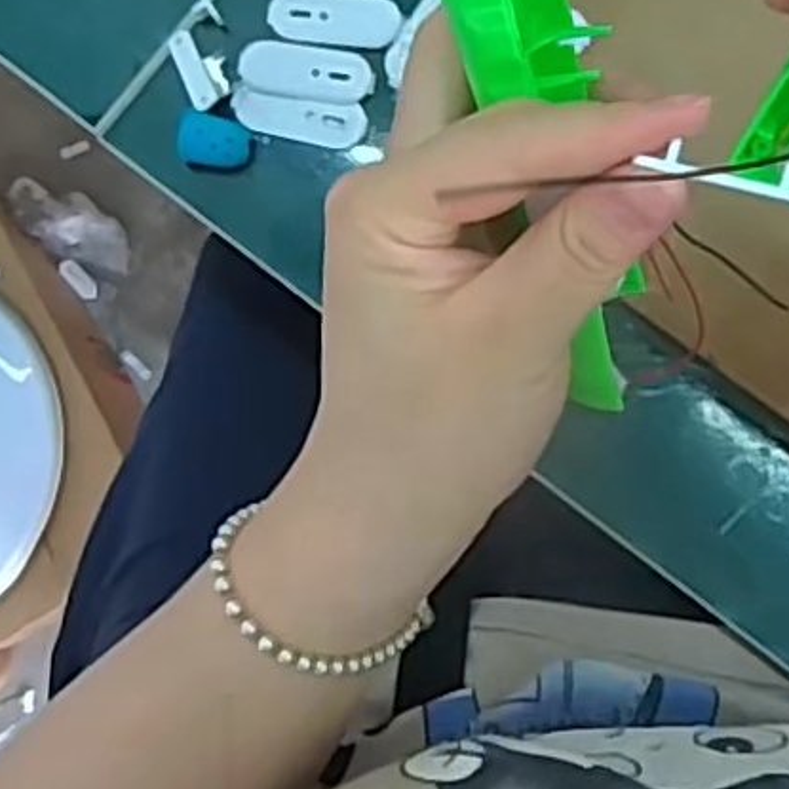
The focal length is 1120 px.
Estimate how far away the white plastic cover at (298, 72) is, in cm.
41.3
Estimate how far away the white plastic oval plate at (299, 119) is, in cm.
41.5
